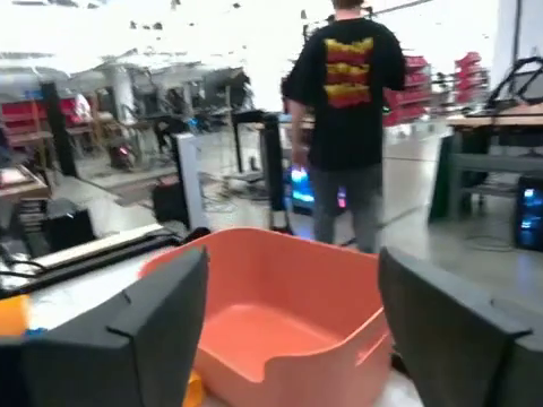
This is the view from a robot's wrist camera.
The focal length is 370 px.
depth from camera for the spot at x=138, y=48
4937 mm

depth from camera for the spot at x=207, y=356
347 mm

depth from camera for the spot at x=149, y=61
4995 mm

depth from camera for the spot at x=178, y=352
79 mm

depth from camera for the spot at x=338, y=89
1546 mm

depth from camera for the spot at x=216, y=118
5101 mm

